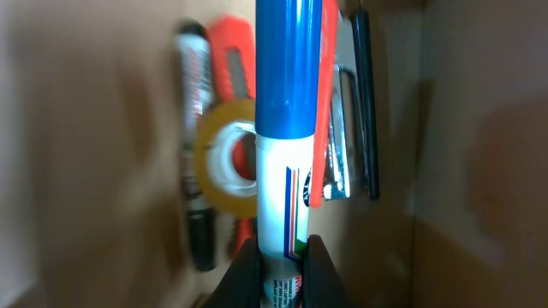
From the camera's viewpoint, is the spot at x=353, y=246 closer in than the spot at x=235, y=269? Write 1 for yes and 0 for no. Answer: 0
From the camera's viewpoint, is the spot at x=143, y=268 closer in than the spot at x=214, y=30? Write 1 for yes and 0 for no. Answer: 0
How far is the spot at x=145, y=58 from me, looking through this camera (cm)? Number only. Answer: 16.4
